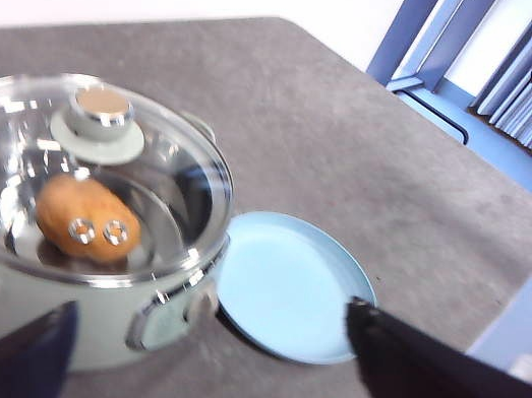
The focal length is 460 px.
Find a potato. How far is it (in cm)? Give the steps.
Pixel: (67, 199)
Opposite edges: (43, 187), (127, 253)
Apparent size = √((127 - 43)² + (253 - 187)²) = 107 px
Actual size ≈ 9.3 cm
Depth = focal length × actual size / apparent size = 460 × 9.3 / 107 = 40.0 cm
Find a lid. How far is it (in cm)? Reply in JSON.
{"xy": [19, 131], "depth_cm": 41.7}
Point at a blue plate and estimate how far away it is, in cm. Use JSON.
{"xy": [289, 280], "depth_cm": 53.4}
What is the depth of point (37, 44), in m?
0.73
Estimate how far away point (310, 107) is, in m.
0.86
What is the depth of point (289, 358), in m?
0.46
